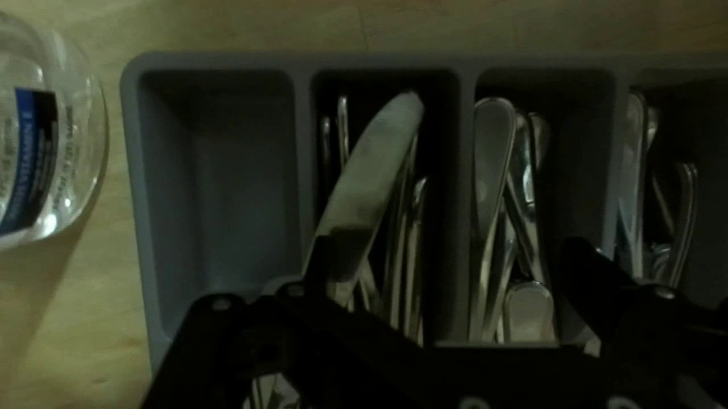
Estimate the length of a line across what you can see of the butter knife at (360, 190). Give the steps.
Physical size ≈ 2.1 cm
Edge pixels: (337, 182), (389, 202)
Size in pixels = √((389 − 337)² + (202 − 182)²) = 56 px
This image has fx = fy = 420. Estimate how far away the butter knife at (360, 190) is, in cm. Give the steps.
Depth = focal length × physical size ÷ size in pixels = 420 × 2.1 ÷ 56 = 15.8 cm
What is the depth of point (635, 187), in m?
0.20
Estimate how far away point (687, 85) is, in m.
0.18
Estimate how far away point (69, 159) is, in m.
0.17
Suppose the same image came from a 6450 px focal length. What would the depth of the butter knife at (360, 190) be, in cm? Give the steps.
Depth = focal length × physical size ÷ size in pixels = 6450 × 2.1 ÷ 56 = 241.9 cm
